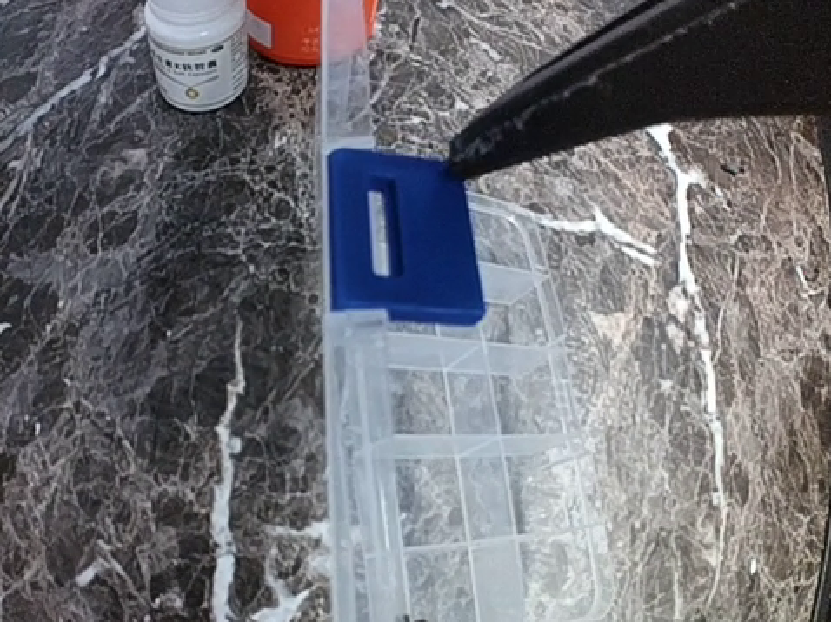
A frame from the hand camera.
- Width across the blue latch at <400, 221>, please.
- 0.018 m
- Estimate depth: the blue latch at <400, 221>.
- 0.075 m
